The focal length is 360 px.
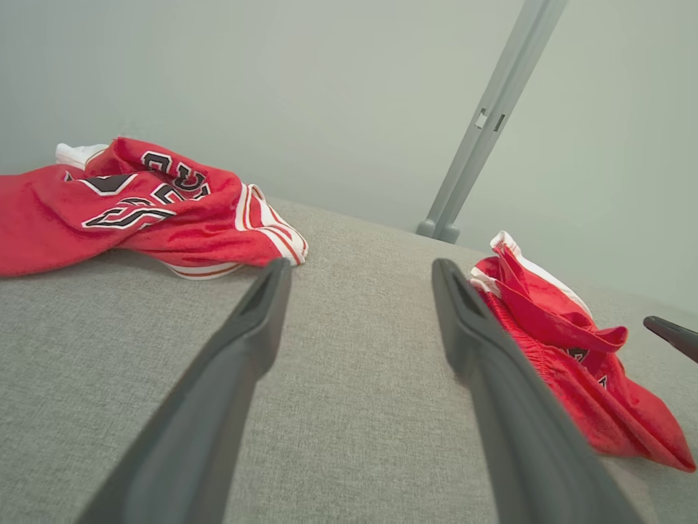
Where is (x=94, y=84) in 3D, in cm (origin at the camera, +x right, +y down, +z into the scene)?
(-42.8, -29.9, 57.1)

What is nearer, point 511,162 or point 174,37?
point 174,37

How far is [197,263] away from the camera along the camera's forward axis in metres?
0.267

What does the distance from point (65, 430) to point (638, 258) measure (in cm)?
110.4

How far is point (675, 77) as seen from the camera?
0.621 metres

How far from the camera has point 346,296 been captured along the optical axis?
1.036 ft

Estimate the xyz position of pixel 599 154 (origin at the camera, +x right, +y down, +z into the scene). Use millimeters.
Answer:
(514, -220, 703)

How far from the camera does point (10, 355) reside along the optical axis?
19.8cm

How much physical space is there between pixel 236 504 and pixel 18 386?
13.5cm

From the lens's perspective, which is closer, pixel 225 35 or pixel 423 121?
pixel 225 35

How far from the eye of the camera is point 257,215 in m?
0.356

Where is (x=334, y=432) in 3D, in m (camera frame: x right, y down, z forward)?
(-0.009, 0.105, 0.220)

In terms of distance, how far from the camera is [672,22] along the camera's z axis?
0.569 metres

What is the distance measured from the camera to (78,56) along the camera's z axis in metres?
0.544

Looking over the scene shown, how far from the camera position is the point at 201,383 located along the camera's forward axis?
7.0cm

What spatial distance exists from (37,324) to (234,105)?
0.502 metres

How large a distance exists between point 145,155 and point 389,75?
45.3 cm

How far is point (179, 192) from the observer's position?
30.0cm

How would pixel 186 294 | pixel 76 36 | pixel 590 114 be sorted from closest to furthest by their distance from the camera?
pixel 186 294 → pixel 76 36 → pixel 590 114

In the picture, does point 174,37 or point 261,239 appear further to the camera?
point 174,37

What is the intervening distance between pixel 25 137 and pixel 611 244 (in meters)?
1.252

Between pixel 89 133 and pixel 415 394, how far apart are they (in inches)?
27.93

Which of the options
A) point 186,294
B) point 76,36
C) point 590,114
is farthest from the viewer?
point 590,114
